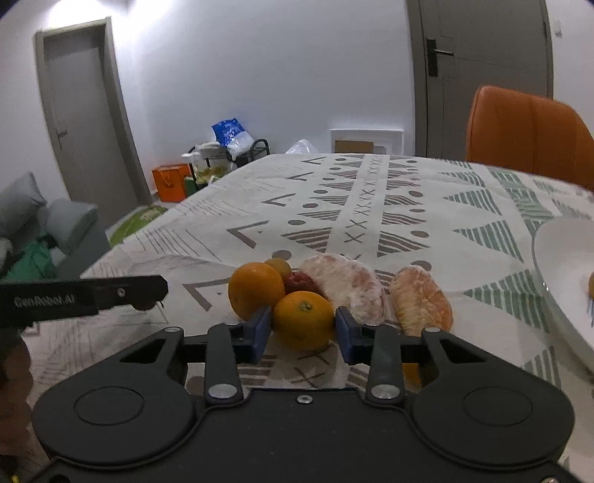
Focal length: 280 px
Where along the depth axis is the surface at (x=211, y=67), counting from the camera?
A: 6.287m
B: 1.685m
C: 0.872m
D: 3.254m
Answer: B
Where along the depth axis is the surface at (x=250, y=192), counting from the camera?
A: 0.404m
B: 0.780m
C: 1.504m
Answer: A
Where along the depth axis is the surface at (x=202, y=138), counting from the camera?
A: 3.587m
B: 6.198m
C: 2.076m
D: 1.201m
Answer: C
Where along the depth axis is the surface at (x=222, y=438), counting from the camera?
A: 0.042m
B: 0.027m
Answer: A
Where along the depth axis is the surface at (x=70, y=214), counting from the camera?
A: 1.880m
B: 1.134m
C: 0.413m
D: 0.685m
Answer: B
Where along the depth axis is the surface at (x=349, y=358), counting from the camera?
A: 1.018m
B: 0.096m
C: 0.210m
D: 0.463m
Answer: B
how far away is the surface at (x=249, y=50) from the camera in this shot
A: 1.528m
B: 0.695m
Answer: A
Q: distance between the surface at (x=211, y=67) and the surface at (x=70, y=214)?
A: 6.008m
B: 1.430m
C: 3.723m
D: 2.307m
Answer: B
